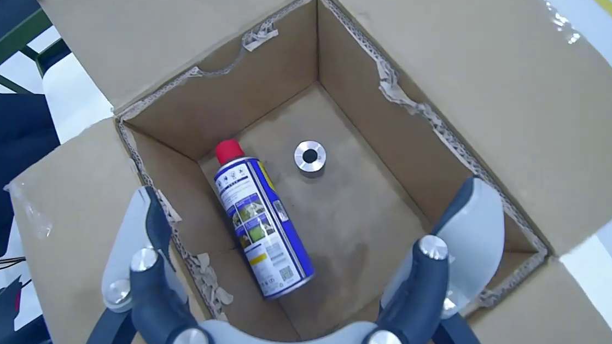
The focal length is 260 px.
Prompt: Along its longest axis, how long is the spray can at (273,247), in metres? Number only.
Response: 0.19

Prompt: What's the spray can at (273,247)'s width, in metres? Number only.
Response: 0.06

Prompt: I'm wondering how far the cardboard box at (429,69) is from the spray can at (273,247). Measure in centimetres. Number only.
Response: 23

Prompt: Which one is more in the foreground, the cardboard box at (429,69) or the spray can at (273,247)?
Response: cardboard box

